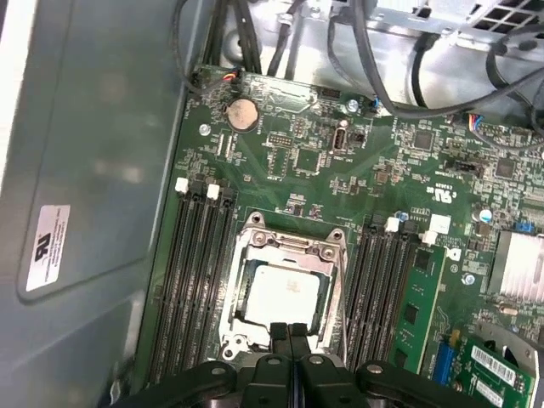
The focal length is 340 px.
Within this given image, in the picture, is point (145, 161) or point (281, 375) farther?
point (145, 161)

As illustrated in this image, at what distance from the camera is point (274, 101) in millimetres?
228

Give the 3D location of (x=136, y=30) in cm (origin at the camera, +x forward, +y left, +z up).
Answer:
(14.8, 5.9, 7.9)

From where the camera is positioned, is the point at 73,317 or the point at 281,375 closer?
the point at 281,375

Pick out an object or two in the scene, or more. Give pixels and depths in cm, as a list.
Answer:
- cpu cover [293, 246]: 22.2 cm

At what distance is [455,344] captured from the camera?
216 mm

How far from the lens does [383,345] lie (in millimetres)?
225

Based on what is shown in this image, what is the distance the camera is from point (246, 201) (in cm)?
22.8

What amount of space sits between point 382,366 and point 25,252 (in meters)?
0.122

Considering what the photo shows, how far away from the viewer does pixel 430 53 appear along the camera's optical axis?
0.239 metres

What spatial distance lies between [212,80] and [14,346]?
0.182 meters

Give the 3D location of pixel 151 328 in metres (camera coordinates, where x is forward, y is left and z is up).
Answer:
(0.230, 0.081, -0.083)

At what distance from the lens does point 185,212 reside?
22.6 centimetres

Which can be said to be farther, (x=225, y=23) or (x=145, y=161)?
(x=225, y=23)

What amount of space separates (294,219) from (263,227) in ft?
0.070

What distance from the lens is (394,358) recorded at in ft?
0.704

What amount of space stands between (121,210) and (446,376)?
0.732 ft

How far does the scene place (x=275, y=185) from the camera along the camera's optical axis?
228mm
